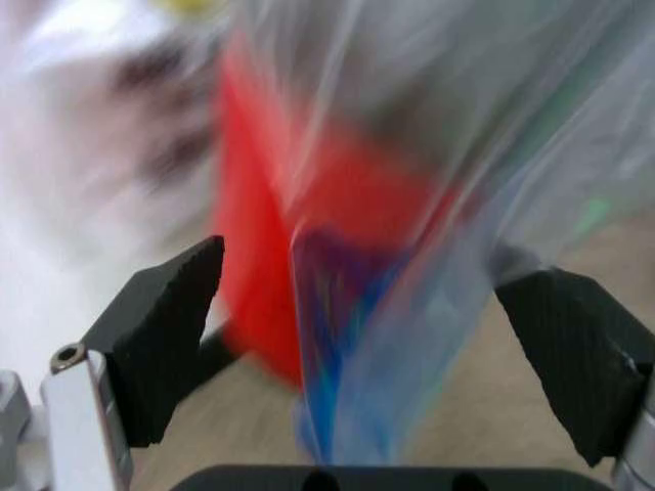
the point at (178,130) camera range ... 33.9 cm
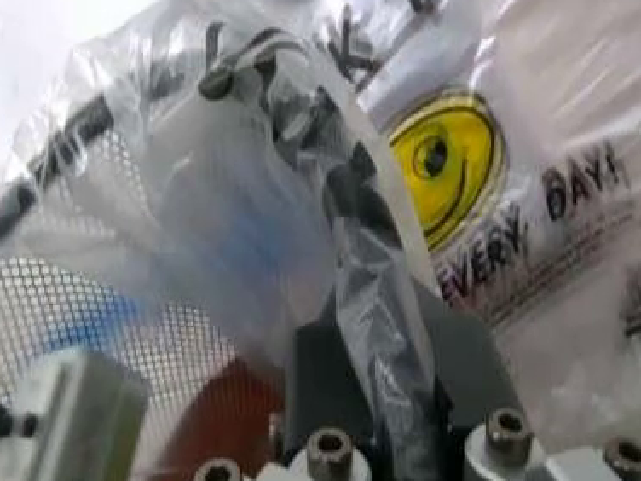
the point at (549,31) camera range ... 30.9 cm
